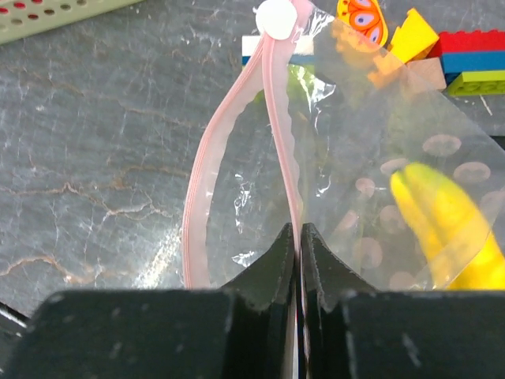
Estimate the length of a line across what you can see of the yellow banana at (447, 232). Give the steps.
Real size ≈ 6.3 cm
Edges: (420, 245), (484, 216)
Size in pixels = √((484 - 420)² + (245 - 216)²) = 70 px
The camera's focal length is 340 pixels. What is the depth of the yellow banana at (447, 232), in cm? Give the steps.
Depth = focal length × real size / size in pixels = 340 × 6.3 / 70 = 30.6 cm
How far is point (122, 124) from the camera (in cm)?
31.9
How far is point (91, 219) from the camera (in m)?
0.30
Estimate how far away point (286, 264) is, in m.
0.10
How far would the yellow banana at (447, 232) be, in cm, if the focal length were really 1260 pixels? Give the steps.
Depth = focal length × real size / size in pixels = 1260 × 6.3 / 70 = 113.4 cm
